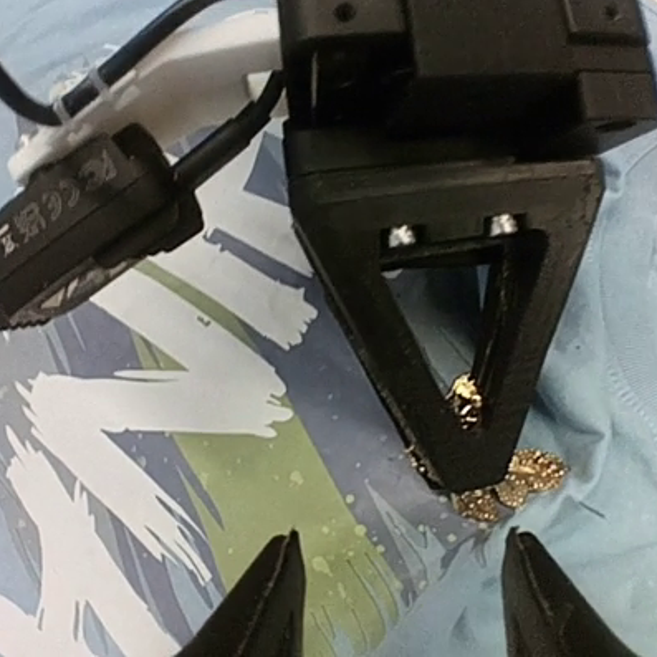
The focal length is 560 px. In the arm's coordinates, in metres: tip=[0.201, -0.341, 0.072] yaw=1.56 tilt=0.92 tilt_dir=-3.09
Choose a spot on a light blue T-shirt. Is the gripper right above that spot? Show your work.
Light blue T-shirt: pixel (76, 479)
Where the gripper would land: (419, 554)
Gap right in the picture ≈ -0.119 m
Gap up in the picture ≈ 0.017 m
Picture right, in the arm's axes = (cos(yaw), sin(yaw)) = (cos(1.56), sin(1.56)) = (0.011, 1.000)
Picture up, in the arm's axes = (-sin(yaw), cos(yaw)) = (-1.000, 0.011)
Move = gap right × picture right + gap up × picture up = -0.119 × (0.011, 1.000) + 0.017 × (-1.000, 0.011) = (-0.018, -0.119) m
Target = tip + move = (0.201, -0.341) + (-0.018, -0.119) = (0.183, -0.460) m
Length of the move = √((-0.018)² + (-0.119)²) = 0.120 m
Lined up (within 0.02 m)? 0.120 ≥ 0.02, so no
